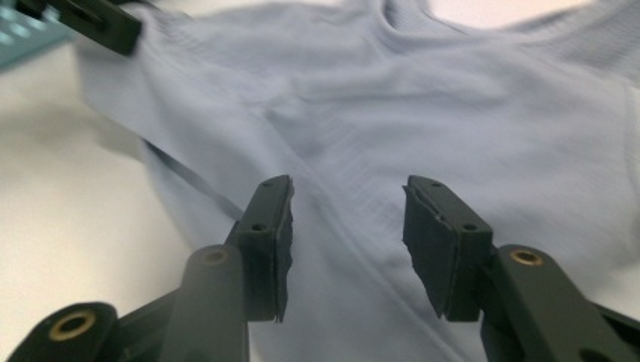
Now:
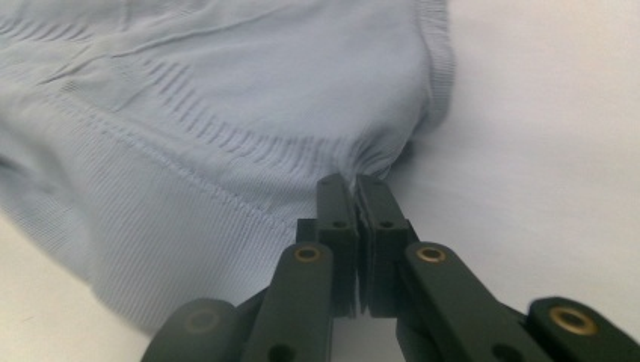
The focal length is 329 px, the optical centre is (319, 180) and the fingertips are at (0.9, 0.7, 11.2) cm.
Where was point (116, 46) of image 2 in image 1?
[303, 88]
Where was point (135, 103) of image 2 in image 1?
[315, 156]
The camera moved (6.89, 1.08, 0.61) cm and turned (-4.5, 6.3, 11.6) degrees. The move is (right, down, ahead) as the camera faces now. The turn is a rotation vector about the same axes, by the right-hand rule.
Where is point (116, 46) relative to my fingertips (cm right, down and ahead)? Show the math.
Same point in image 1: (303, 88)
Lens distortion: small
Corrected for the turn = (303, 88) rotated by (4.5, -6.3, -11.6) degrees = (244, 67)
Shift in x = 244 − 116 = 128 px
Pixels from centre = 244 − 319 = -75 px
Depth = (focal length × move right − pixels from centre × move ahead) ÷ shift = (329 × 6.89 − (-75) × 0.61) ÷ 128 = (2266.81 − (-45.75)) ÷ 128 = 2312.56 ÷ 128 = 18.1 cm
Right of the camera ≈ -11.3 cm
Down from the camera ≈ -7.5 cm
Offset = (right, down, depth) − fingertips = (-11.3, -7.5, 18.1) − (0.9, 0.7, 11.2) = (-12.2, -8.2, 6.9) cm
Would closing now pinch that exact spot? no
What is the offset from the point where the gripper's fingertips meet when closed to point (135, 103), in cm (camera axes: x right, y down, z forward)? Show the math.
Same point in image 1: (315, 156)
Lens distortion: small
Corrected for the turn = (315, 156) rotated by (4.5, -6.3, -11.6) degrees = (271, 135)
Shift in x = 271 − 135 = 136 px
Pixels from centre = 271 − 319 = -48 px
Depth = (focal length × move right − pixels from centre × move ahead) ÷ shift = (329 × 6.89 − (-48) × 0.61) ÷ 136 = (2266.81 − (-29.28)) ÷ 136 = 2296.09 ÷ 136 = 16.9 cm
Right of the camera = (x − centre x) × depth ÷ focal length = (135 − 319) × 16.9 ÷ 329 = -9.5 cm
Down from the camera = (y − centre y) × depth ÷ focal length = (103 − 180) × 16.9 ÷ 329 = -4.0 cm
Offset = (right, down, depth) − fingertips = (-9.5, -4.0, 16.9) − (0.9, 0.7, 11.2) = (-10.4, -4.7, 5.7) cm
Would closing now pinch that exact spot? no
